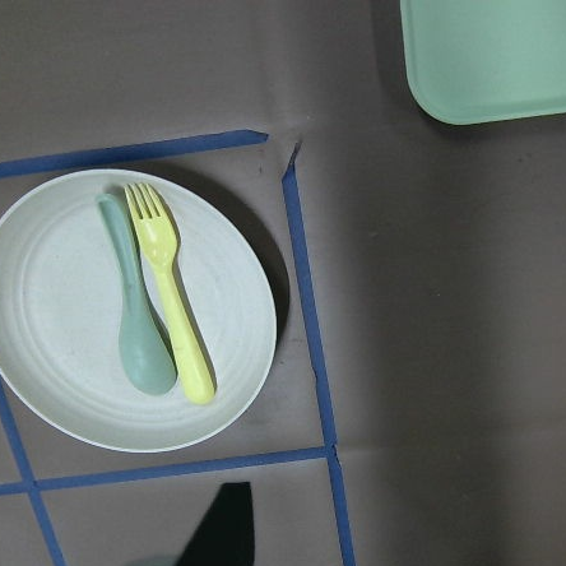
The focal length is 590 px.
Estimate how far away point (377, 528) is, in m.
0.47
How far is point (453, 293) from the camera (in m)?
0.41
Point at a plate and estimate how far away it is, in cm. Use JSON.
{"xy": [50, 281], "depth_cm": 41.0}
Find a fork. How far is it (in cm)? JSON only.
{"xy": [154, 228], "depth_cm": 38.1}
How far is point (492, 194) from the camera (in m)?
0.39
